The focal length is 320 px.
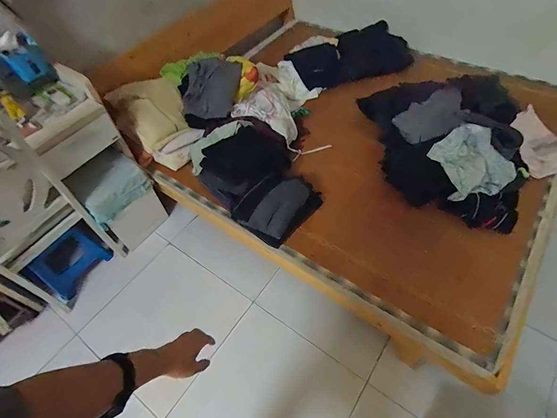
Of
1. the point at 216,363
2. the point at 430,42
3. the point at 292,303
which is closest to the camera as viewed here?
the point at 216,363

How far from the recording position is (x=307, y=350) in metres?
1.482

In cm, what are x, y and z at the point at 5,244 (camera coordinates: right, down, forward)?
(-109.1, 14.2, 129.5)

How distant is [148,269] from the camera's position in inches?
69.26

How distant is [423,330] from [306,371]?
1.856ft

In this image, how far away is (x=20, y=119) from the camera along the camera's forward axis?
125.4 centimetres

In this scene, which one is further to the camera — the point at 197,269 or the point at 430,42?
the point at 430,42

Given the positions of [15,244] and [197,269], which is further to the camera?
[197,269]

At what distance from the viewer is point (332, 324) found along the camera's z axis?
1529 mm

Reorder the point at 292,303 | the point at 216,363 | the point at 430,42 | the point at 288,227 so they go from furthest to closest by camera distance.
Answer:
the point at 430,42 → the point at 292,303 → the point at 216,363 → the point at 288,227

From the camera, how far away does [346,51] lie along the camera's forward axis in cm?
211.9

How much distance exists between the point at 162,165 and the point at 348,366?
134.5 cm

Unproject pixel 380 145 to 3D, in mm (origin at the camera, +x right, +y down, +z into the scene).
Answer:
(545, -341, 1725)

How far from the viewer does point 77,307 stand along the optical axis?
1.732 metres

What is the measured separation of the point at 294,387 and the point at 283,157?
108.3 centimetres

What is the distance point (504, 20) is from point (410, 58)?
52.6 centimetres

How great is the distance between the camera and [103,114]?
1400mm

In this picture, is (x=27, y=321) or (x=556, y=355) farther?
(x=27, y=321)

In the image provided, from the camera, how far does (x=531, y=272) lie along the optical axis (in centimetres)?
124.8

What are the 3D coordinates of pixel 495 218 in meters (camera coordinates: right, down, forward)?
(0.907, 0.038, 1.354)

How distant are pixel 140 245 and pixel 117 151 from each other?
1.866ft

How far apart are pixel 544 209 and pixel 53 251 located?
224.0 cm

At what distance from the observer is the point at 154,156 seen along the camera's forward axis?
1.671m
